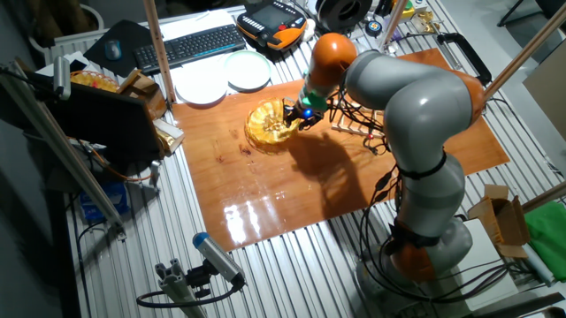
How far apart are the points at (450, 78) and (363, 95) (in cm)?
20.4
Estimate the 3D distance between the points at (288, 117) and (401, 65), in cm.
55.7
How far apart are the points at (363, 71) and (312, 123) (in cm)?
48.1
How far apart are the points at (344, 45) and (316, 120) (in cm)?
36.3
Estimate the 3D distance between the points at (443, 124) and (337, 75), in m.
0.405
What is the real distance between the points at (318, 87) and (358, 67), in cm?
23.1
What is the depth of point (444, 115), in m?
0.767
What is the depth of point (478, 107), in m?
0.797
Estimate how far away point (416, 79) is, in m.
0.876
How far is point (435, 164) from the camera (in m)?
0.822
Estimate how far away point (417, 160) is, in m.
0.813
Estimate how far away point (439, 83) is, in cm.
79.5
